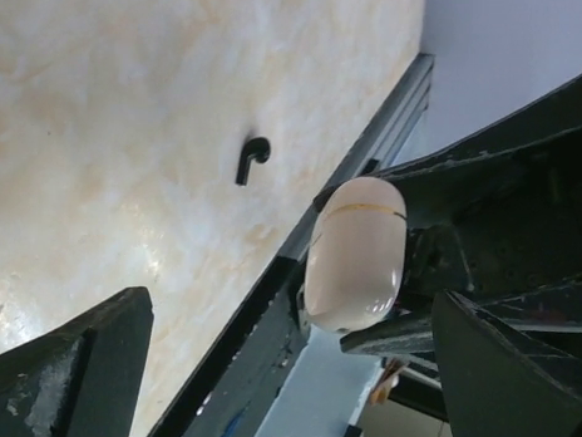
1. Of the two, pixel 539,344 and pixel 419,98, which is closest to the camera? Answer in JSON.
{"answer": "pixel 539,344"}
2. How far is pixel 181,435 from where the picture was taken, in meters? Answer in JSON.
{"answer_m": 0.352}
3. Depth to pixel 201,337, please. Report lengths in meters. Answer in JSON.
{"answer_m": 0.336}
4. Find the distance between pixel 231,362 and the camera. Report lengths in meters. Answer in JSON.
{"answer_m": 0.392}
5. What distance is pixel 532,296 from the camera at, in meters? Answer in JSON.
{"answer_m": 0.161}
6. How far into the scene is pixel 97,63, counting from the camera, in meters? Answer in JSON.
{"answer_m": 0.200}
